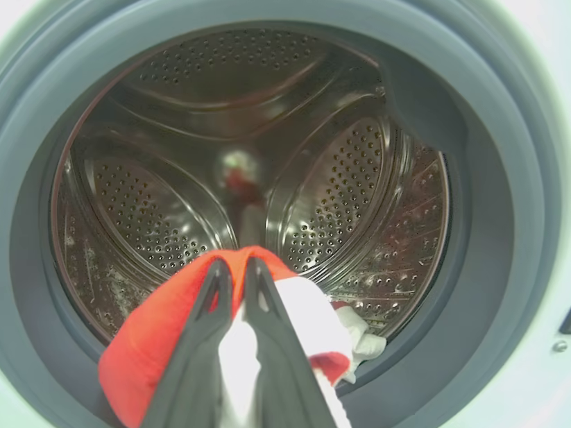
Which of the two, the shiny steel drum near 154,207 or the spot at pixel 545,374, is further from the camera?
The shiny steel drum near 154,207
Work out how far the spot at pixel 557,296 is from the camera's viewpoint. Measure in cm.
About 22.7 cm
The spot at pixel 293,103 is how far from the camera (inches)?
About 19.7 in
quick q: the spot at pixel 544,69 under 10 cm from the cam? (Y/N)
N
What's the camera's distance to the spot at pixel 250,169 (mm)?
About 541 mm
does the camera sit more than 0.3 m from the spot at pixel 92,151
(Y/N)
Y
